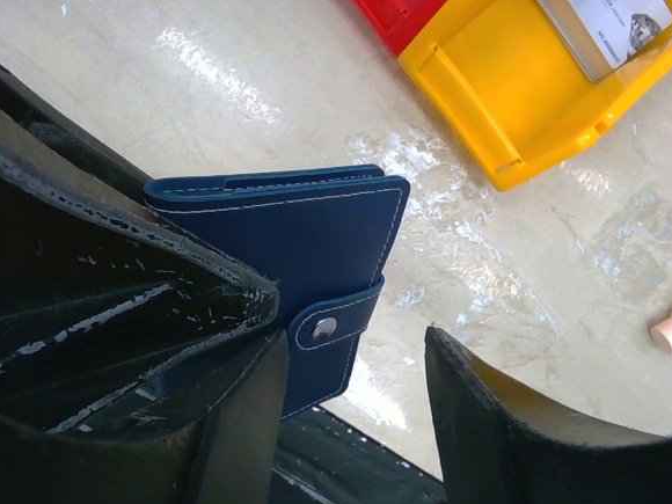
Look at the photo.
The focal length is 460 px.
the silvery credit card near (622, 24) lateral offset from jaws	18 cm right.
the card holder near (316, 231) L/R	Left.
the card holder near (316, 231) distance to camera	13 cm.
